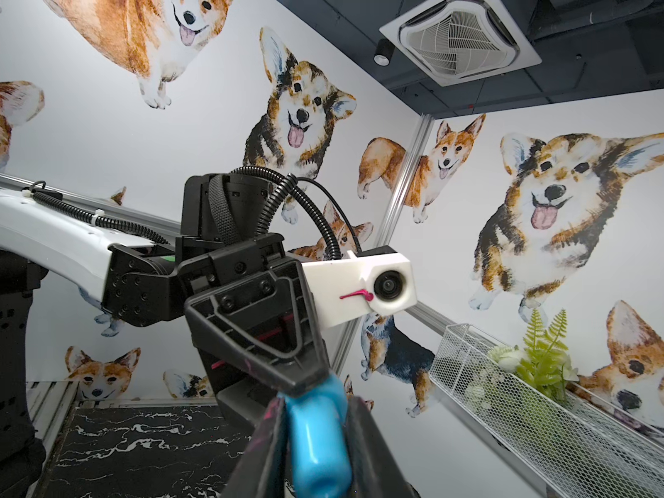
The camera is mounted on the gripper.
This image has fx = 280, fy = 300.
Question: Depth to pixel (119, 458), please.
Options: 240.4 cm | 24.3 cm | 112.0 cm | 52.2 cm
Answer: 52.2 cm

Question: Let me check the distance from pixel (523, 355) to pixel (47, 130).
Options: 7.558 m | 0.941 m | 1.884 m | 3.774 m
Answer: 0.941 m

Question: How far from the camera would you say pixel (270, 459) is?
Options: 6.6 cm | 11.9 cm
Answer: 6.6 cm

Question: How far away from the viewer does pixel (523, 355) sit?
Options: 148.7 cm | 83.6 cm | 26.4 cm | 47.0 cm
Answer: 47.0 cm

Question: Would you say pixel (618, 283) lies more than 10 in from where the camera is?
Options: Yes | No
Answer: Yes

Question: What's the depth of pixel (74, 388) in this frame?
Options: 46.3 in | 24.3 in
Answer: 24.3 in

